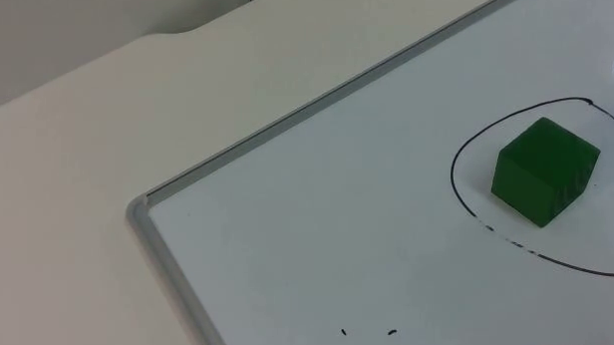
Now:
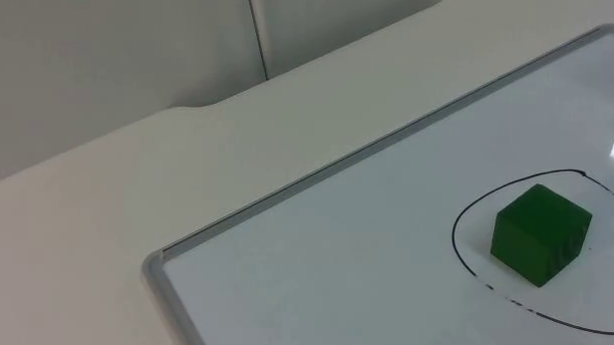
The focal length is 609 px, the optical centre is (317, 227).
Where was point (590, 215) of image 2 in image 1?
[598, 152]
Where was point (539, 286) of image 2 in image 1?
[541, 226]
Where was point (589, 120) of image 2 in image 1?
[598, 41]
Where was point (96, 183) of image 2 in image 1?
[73, 122]
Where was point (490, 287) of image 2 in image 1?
[490, 228]
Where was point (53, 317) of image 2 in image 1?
[37, 267]
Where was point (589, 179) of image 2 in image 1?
[596, 109]
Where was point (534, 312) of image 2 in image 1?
[536, 254]
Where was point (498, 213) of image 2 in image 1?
[501, 151]
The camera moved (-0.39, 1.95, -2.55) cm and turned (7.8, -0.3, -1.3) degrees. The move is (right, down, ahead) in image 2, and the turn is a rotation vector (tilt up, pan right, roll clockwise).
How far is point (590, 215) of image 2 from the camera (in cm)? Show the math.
Match in image 1: (598, 152)
Lens distortion: small
Without the rotation = (598, 152) rotated by (-7.8, 0.3, 1.3) degrees = (601, 242)
Shift in y = 242 - 215 = 27 px
Pixels from centre = 242 - 227 = 15 px
Depth = (focal length × move down - pixels from centre × move ahead) / shift = (609 × 1.95 - 15 × (-2.55)) / 27 = (1187.55 - (-38.25)) / 27 = 1225.8 / 27 = 45.4 cm
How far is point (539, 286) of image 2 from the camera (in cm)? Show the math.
Match in image 1: (541, 226)
Lens distortion: small
Without the rotation = (541, 226) rotated by (-7.8, 0.3, 1.3) degrees = (546, 315)
Shift in y = 315 - 286 = 29 px
Pixels from centre = 315 - 227 = 88 px
Depth = (focal length × move down - pixels from centre × move ahead) / shift = (609 × 1.95 - 88 × (-2.55)) / 29 = (1187.55 - (-224.4)) / 29 = 1411.95 / 29 = 48.7 cm
